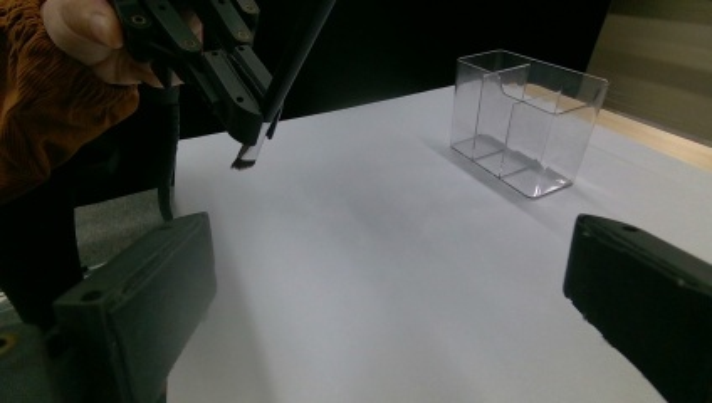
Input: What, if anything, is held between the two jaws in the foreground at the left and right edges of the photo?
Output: The two foreground jaws are open and hold nothing between them.
Input: Quick check: how far is the held brush at pixel <294, 54> from the point at <526, 170> in centimetres? Digits only.
Output: 26.8
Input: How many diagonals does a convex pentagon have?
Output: A convex pentagon has five diagonals.
Input: Find the depth of the held brush at pixel <294, 54>. Report lengths in centimetres. Digits only.
Output: 12.8
Input: Out of the point at <249, 304> and the point at <640, 192>, which one is the farther away?
Output: point at <640, 192>
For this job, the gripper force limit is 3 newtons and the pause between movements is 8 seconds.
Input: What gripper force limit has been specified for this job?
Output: 3 newtons
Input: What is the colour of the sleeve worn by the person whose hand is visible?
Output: The sleeve is a rusty brownish orange.
Input: am i right that the point at <665, 86> is further from camera than the point at <333, 172>
(Y/N)
Output: Y
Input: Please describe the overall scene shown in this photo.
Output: A white work surface is seen between two dark gripper jaws, with a clear, compartmented container standing towards the right. At the upper left, a person's hand is beside a second dark mechanical gripper, which holds a slender tool with a dark, bristly tip. The background is mostly black, with a tan area at the upper right.
